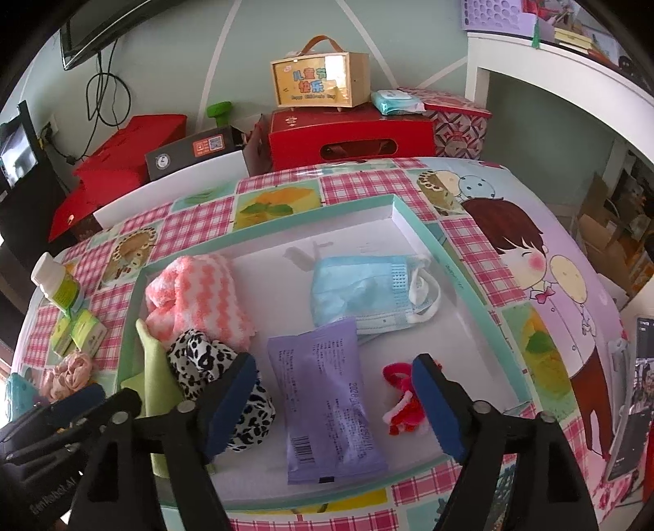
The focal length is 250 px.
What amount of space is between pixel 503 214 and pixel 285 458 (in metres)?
0.345

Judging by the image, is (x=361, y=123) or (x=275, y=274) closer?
(x=275, y=274)

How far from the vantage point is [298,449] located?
0.411ft

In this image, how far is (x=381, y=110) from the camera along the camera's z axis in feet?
1.371

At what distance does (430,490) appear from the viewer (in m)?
0.113

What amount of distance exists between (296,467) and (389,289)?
13.6 cm

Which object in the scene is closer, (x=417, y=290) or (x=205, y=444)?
(x=205, y=444)

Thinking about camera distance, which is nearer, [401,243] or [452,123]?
[401,243]

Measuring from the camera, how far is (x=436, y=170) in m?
0.329

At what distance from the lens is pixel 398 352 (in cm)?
17.3

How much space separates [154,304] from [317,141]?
1.258ft

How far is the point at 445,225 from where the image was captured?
25.6cm

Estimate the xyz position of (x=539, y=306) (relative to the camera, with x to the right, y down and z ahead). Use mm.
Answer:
(197, 17, 177)

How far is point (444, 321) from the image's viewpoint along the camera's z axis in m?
0.184

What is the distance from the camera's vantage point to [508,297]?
0.190 m

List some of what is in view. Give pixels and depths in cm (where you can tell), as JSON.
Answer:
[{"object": "blue face mask", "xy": [359, 293], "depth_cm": 17.7}, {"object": "purple packet", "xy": [322, 399], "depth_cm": 14.2}, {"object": "phone", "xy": [641, 396]}, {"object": "red-and-pink hair tie", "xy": [403, 399]}]

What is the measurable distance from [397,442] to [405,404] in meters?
0.034

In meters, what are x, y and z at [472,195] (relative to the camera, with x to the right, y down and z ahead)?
(0.191, -0.125, 0.284)
